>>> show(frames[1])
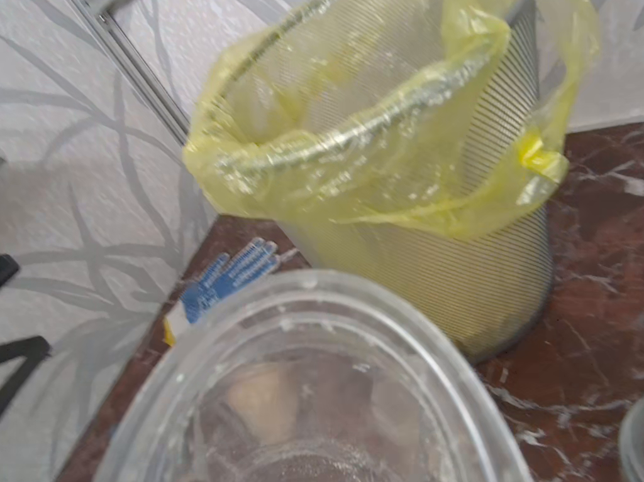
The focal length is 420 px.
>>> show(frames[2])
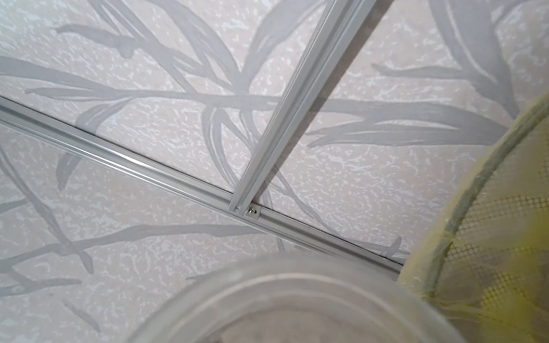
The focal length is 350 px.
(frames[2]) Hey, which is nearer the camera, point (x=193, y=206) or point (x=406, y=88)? point (x=406, y=88)
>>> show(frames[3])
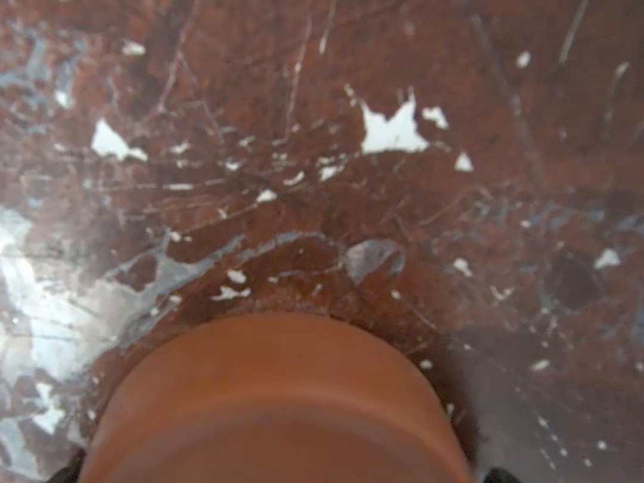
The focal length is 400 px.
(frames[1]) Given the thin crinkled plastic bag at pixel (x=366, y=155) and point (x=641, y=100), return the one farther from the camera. point (x=641, y=100)
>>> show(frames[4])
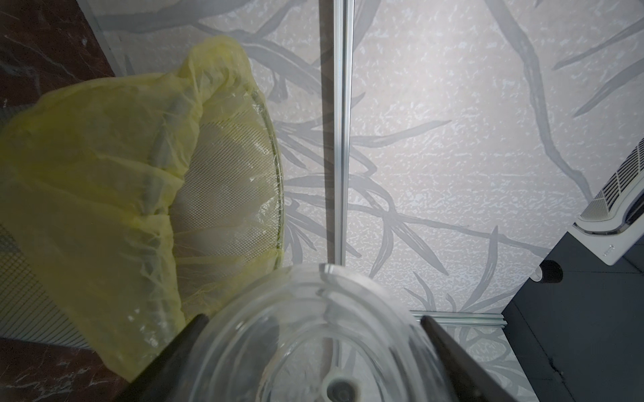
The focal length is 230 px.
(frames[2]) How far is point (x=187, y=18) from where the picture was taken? approximately 39.8 cm
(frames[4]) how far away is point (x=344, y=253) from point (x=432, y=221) approximately 23.6 cm
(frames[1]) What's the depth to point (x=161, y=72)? approximately 78.9 cm
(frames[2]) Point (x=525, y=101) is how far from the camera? approximately 35.6 cm
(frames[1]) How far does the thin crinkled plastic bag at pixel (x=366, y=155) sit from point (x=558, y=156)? approximately 12.9 cm
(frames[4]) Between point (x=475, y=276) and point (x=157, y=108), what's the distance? approximately 82.8 cm
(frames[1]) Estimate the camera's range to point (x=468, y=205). approximately 27.0 cm
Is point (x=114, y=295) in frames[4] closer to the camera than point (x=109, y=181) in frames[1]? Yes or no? yes
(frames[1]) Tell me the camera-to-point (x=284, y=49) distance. approximately 42.9 cm
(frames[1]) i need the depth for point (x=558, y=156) approximately 27.1 cm
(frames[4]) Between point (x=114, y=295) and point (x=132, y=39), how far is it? approximately 46.0 cm
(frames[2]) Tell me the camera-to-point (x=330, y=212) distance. approximately 62.8 cm
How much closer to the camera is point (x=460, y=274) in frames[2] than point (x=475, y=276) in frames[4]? 46.0 cm
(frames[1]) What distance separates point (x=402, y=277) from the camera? approximately 33.1 cm
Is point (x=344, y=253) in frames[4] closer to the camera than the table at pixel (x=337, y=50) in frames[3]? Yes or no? no
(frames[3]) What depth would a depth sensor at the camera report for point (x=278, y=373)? approximately 6.9 cm
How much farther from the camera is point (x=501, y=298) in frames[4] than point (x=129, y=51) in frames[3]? 66.4 cm
